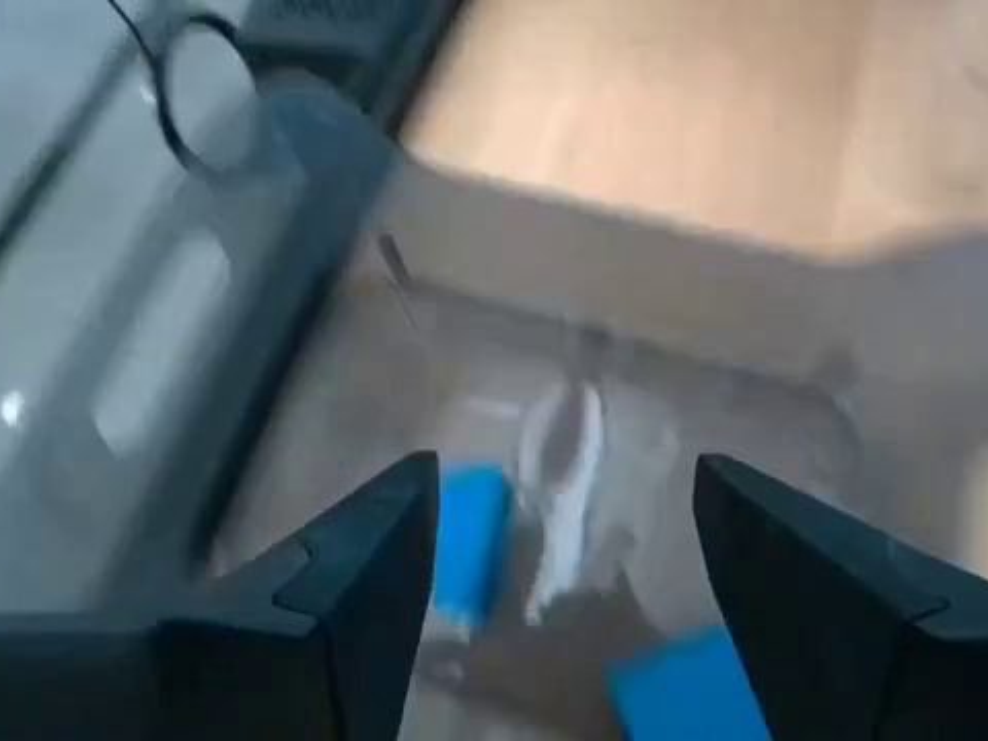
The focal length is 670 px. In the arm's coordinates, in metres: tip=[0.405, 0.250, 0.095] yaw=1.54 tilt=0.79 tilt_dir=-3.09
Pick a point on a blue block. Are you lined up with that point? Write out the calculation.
Blue block: pixel (472, 492)
Where the gripper would land if lowered straight down: (571, 578)
Gap right in the image ≈ -0.027 m
Gap up in the image ≈ 0.020 m
Image right, in the arm's axes = (cos(yaw), sin(yaw)) = (cos(1.54), sin(1.54)) = (0.031, 1.000)
Image up, in the arm's axes = (-sin(yaw), cos(yaw)) = (-1.000, 0.031)
Move = gap right · image right + gap up · image up = -0.027 · (0.031, 1.000) + 0.020 · (-1.000, 0.031) = (-0.021, -0.026) m
Target = tip + move = (0.405, 0.250) + (-0.021, -0.026) = (0.384, 0.224) m
Length of the move = √((-0.021)² + (-0.026)²) = 0.033 m
Lined up (within 0.02 m)? 0.033 ≥ 0.02, so no
